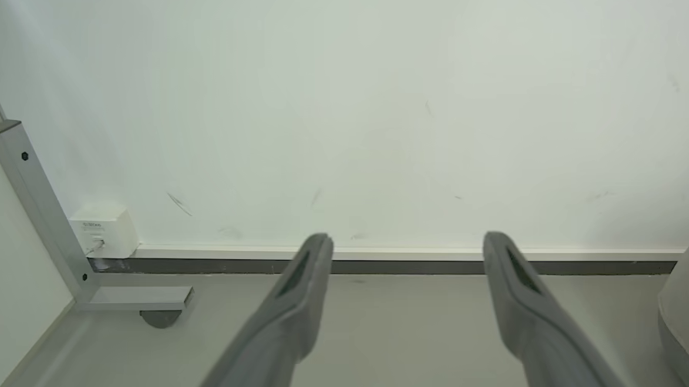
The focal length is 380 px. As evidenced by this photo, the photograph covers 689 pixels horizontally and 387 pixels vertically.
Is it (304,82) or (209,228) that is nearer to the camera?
(304,82)

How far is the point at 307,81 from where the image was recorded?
646 millimetres

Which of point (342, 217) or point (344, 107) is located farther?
point (342, 217)

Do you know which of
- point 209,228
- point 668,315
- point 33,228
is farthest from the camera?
point 209,228

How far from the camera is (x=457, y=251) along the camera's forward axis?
2.564 ft

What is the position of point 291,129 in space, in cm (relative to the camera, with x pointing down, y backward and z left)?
(-11.2, -68.8, 8.9)

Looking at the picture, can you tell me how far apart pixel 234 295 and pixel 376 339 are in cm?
30.8

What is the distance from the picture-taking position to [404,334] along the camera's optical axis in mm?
684

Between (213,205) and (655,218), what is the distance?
0.92m

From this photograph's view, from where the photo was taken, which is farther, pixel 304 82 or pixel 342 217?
pixel 342 217

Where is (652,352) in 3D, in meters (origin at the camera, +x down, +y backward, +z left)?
(0.296, -0.600, -0.569)

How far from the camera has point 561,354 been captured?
2.46 inches

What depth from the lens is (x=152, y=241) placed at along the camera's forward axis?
0.83m

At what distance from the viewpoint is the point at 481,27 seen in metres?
0.58

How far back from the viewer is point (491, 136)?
0.66m

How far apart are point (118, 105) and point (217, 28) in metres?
0.23

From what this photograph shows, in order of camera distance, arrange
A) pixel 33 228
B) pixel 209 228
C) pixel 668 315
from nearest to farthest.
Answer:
pixel 668 315 < pixel 33 228 < pixel 209 228

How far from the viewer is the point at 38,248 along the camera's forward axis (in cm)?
62.5

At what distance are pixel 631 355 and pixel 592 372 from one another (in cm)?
77.6

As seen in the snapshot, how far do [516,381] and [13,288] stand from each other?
2.561 feet

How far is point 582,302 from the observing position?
718mm

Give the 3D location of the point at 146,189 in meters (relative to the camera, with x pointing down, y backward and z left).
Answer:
(-0.006, -0.772, 0.371)

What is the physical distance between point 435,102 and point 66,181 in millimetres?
705
